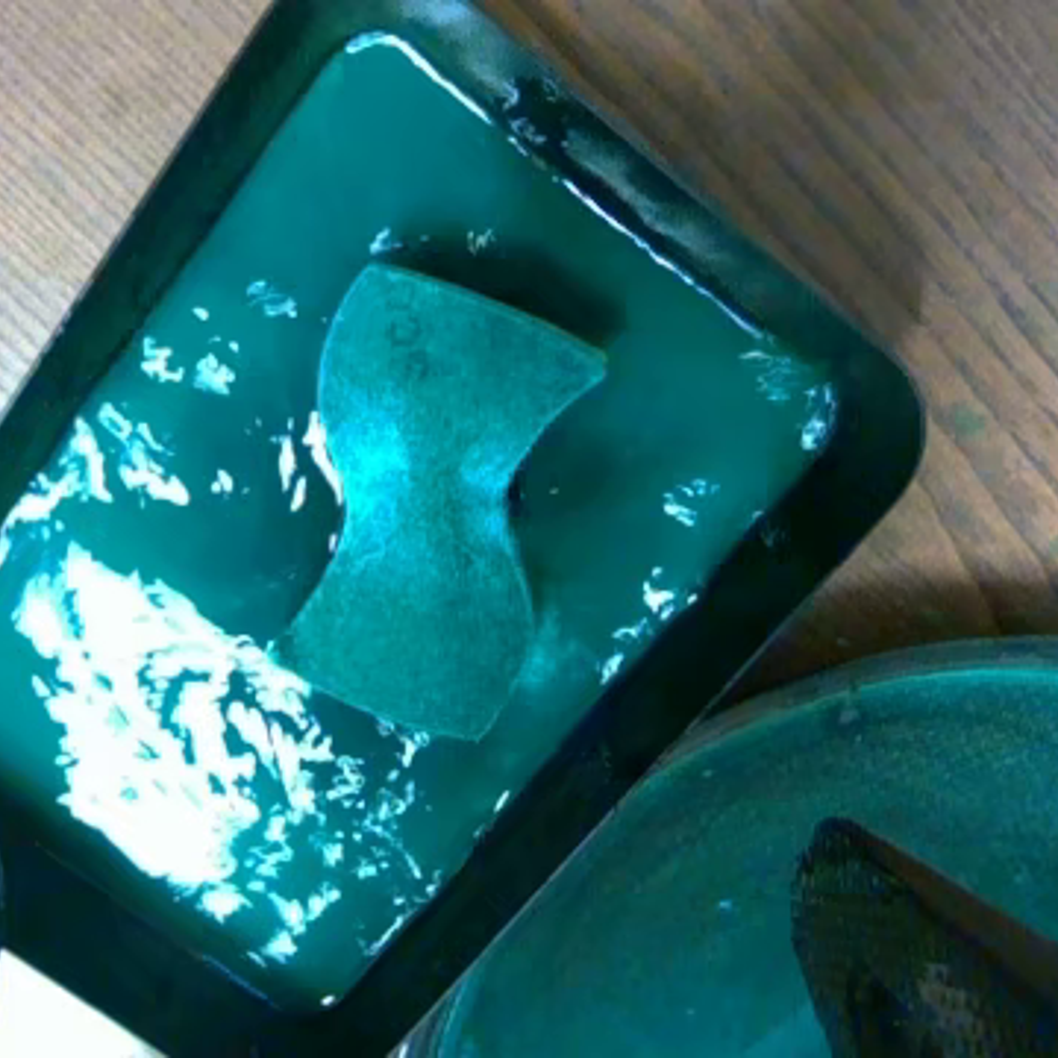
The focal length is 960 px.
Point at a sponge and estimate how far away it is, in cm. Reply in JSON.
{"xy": [454, 377], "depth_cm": 24.1}
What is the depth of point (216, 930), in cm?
31.1
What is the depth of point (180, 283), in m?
0.266
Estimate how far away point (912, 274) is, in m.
0.262
